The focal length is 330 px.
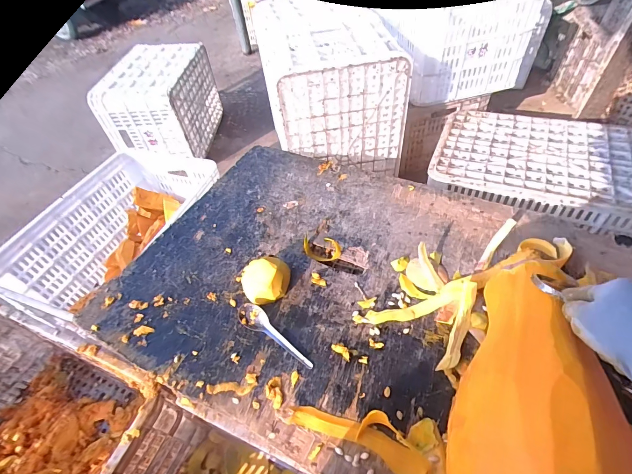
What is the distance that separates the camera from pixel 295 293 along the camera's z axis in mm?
614

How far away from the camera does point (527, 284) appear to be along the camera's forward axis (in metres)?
0.444

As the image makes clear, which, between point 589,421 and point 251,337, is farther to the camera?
point 251,337

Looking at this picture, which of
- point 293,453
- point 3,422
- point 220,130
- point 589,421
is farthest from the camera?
point 220,130

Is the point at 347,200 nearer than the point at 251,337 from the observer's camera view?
No

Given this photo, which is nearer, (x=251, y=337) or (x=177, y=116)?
(x=251, y=337)

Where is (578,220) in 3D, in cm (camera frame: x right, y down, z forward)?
(57.3, -3.6, 71.8)

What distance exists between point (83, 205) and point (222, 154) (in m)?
0.649

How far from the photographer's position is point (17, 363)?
0.808 m

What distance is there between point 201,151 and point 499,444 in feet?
4.663

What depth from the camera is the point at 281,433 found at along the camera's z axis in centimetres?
46.8

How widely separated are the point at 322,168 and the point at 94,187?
664 mm

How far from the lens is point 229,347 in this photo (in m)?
0.558

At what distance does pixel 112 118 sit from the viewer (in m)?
1.239

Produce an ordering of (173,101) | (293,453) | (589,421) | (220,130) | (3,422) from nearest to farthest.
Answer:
(589,421) → (293,453) → (3,422) → (173,101) → (220,130)

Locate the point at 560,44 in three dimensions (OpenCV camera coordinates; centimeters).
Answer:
(114.9, -90.7, 154.3)

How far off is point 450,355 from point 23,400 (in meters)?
1.001

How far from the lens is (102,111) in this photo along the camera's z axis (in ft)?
3.991

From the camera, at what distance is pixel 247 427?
0.483 metres

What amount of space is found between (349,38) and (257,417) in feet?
2.968

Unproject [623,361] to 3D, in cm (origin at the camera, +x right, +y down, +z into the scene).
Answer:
(25.4, 10.3, 27.1)

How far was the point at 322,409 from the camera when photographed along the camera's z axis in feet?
1.579

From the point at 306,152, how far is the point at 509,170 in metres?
0.524
